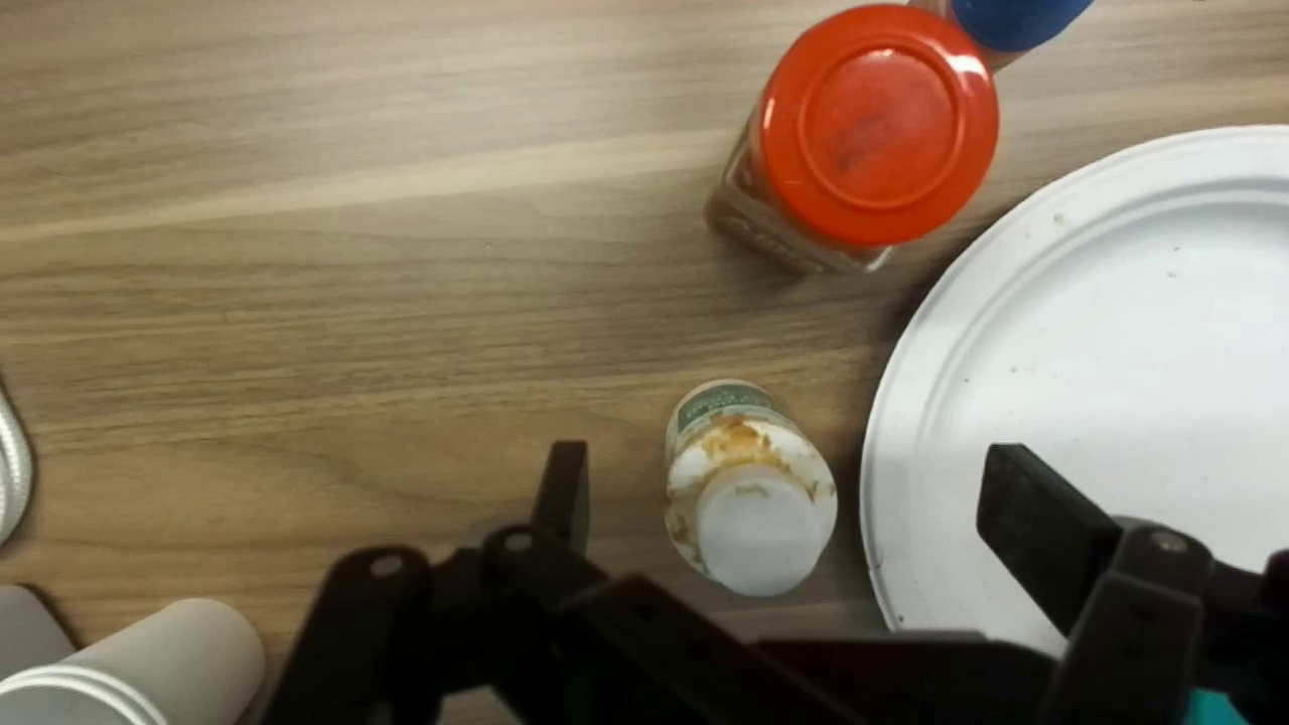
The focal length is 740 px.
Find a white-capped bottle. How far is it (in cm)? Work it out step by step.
Location: (749, 476)
Edges: (667, 486), (835, 489)
Apparent size = √((835 - 667)² + (489 - 486)²) = 168 px
Physical size ≈ 3.9 cm
Distance from the camera = focal length × physical size / apparent size = 740 × 3.9 / 168 = 17.2 cm
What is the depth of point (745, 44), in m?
0.235
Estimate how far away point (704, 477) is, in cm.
16.4
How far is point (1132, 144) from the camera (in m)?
0.236
